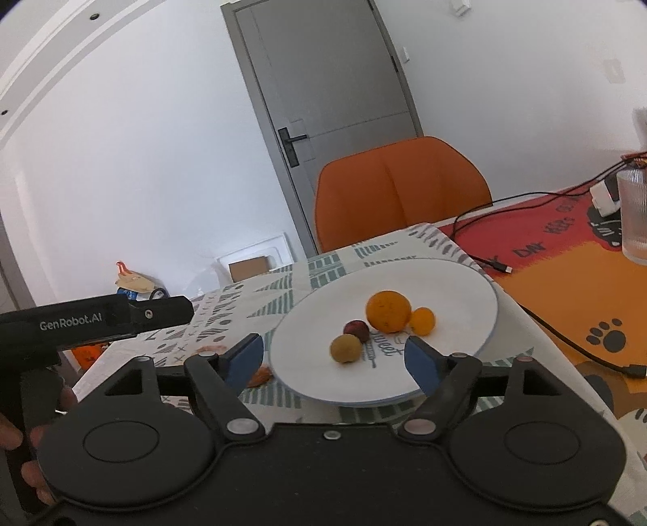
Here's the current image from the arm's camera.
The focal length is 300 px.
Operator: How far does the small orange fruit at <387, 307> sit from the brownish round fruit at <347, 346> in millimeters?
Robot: 52
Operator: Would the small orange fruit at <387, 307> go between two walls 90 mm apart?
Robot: Yes
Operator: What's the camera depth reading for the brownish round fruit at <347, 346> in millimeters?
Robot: 254
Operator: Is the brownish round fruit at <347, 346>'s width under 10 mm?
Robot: No
